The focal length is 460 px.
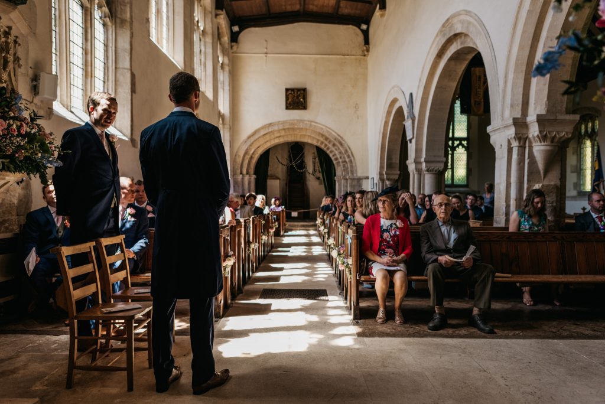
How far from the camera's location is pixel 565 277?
4.05m

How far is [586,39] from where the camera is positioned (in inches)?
43.7

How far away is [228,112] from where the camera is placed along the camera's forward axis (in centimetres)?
1571

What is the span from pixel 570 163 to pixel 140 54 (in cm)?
1105

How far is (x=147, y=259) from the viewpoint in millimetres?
4328

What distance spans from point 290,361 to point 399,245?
5.55 ft

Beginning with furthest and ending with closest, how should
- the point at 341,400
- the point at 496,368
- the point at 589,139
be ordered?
1. the point at 589,139
2. the point at 496,368
3. the point at 341,400

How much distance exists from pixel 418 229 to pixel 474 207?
3264 millimetres

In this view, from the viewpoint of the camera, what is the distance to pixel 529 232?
446 centimetres

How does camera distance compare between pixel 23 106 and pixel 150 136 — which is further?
pixel 23 106

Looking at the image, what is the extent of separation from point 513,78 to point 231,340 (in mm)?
4325

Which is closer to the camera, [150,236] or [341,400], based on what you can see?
[341,400]

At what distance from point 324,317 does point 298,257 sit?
4321 millimetres

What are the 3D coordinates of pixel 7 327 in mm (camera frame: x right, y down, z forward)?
(-2323, 988, 3621)

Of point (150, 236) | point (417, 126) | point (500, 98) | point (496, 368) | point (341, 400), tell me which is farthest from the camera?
point (417, 126)

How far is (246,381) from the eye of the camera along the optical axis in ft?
8.48

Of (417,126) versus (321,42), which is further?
(321,42)

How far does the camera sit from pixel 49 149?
288 centimetres

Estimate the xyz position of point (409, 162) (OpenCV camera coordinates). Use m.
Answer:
(2.35, -0.88, 10.14)

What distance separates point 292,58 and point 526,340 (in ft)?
47.3

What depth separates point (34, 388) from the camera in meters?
2.48

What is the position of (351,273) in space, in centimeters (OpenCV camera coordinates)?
(46, 67, 432)

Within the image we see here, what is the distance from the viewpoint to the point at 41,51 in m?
4.36
